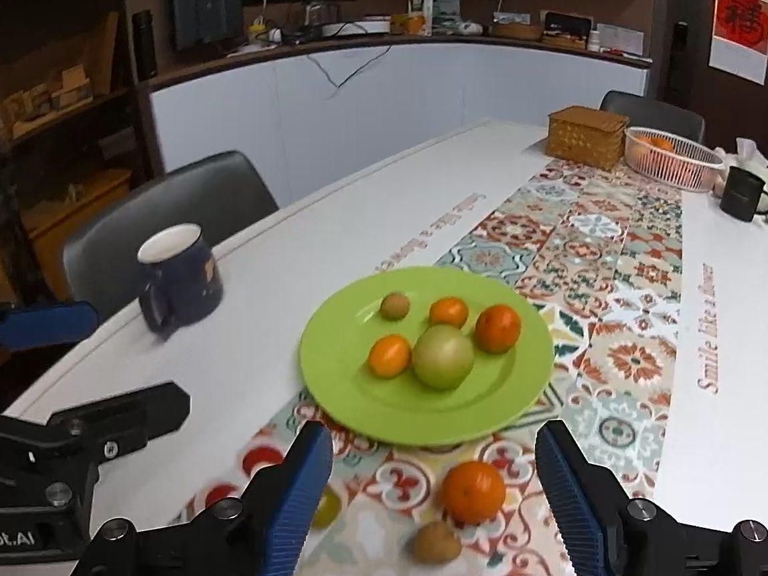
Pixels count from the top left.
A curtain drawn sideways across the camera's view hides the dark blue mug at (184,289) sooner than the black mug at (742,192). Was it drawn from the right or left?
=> left
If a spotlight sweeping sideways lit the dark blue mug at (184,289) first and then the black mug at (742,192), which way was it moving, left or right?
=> right
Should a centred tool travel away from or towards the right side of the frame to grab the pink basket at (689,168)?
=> towards
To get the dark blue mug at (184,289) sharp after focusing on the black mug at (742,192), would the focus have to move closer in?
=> yes
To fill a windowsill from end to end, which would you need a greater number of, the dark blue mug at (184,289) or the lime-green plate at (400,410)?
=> the dark blue mug
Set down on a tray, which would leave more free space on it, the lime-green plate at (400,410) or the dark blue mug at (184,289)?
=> the dark blue mug
